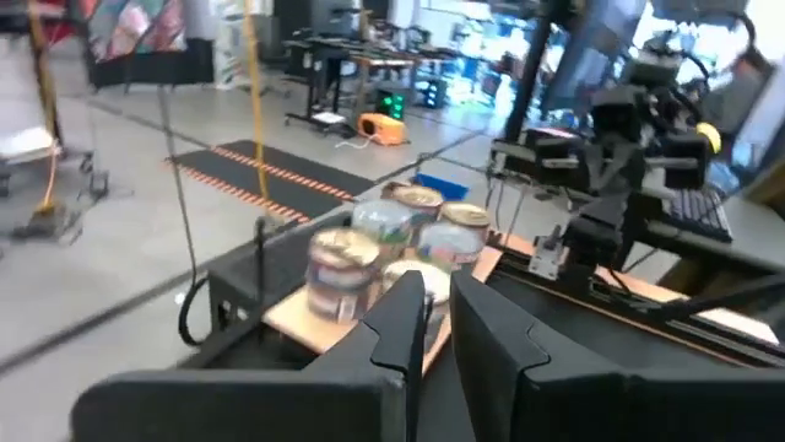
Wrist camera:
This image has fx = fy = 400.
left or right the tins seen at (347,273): left
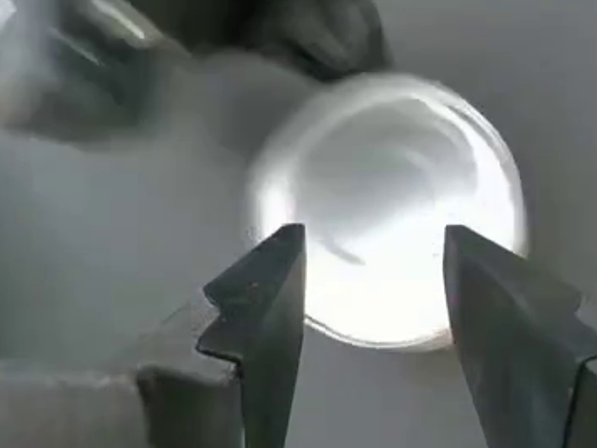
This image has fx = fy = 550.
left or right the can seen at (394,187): right
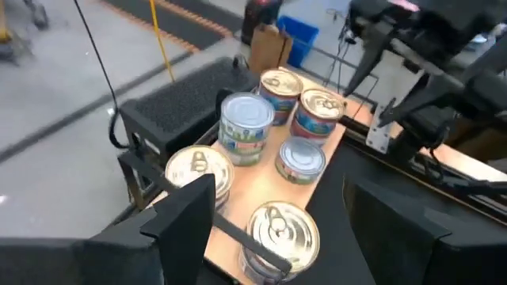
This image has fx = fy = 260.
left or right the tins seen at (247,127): left
